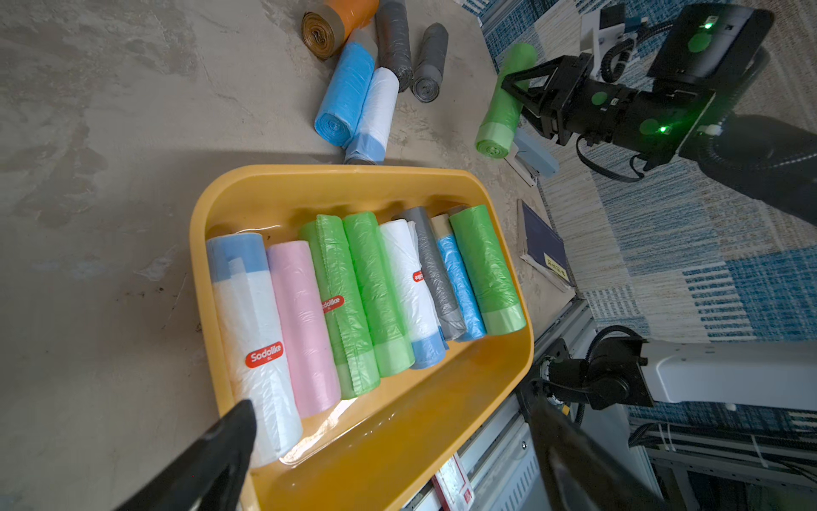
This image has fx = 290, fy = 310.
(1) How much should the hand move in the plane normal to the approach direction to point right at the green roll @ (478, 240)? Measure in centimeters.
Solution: Aligning the claw with the green roll @ (478, 240) in the tool frame takes 10.0 cm right and 5.9 cm down.
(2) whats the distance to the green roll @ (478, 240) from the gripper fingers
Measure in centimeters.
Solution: Something like 27.4 cm.
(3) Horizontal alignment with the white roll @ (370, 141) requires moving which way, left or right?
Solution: Easy: left.
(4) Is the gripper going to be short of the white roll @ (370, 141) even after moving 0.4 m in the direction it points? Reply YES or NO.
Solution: NO
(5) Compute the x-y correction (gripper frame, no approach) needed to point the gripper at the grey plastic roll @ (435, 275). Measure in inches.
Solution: Move the gripper 1.8 in right and 3.4 in down.
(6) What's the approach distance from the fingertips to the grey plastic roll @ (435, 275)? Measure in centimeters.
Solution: It's 21.5 cm.
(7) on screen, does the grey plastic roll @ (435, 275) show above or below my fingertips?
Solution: The grey plastic roll @ (435, 275) appears above the fingertips in the picture.
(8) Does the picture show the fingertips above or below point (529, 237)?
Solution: The fingertips appear below point (529, 237) in the picture.
